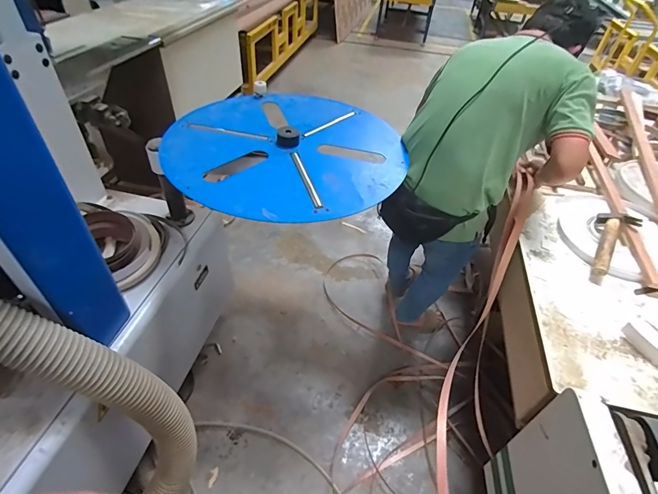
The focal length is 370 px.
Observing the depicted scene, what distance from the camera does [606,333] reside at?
87.8cm

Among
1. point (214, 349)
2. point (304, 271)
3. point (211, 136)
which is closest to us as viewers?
point (211, 136)

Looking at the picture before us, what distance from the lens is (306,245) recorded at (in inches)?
86.50

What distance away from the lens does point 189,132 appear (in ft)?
3.788

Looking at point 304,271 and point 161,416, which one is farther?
point 304,271

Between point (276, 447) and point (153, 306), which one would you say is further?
point (276, 447)

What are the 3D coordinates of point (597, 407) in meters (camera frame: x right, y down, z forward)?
(0.492, 0.294, 0.684)

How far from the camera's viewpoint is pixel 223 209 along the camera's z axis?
34.90 inches

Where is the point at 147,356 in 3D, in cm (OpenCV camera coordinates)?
(-52.8, 31.9, 108.6)

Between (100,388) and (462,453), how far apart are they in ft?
4.132

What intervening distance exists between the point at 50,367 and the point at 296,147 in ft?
2.694

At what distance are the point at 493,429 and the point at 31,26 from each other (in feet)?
6.675

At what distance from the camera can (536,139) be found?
1.112 metres

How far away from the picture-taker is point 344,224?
7.754ft

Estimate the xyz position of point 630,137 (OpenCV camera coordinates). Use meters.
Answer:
(1.266, -0.460, 1.565)

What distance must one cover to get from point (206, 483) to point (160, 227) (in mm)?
911

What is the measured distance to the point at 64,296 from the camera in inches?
32.39

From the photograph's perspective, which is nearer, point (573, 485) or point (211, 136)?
point (573, 485)

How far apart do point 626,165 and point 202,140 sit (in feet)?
4.985

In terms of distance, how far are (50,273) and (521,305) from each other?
113.1cm

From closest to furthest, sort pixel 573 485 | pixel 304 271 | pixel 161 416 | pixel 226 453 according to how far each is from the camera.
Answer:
1. pixel 573 485
2. pixel 161 416
3. pixel 226 453
4. pixel 304 271

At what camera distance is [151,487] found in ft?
3.772

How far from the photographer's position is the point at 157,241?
1.196m
